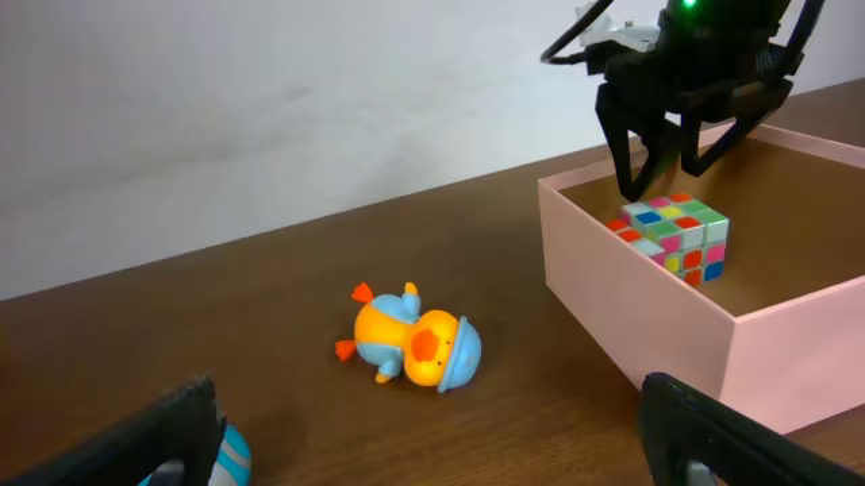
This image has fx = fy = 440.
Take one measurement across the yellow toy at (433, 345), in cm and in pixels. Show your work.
True size ≈ 9.6 cm
Endpoints: (356, 320), (479, 360)
Size in the image = √((479 - 356)² + (360 - 320)²) = 129 px
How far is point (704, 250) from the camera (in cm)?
33.3
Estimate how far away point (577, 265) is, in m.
0.316
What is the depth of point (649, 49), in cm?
29.6
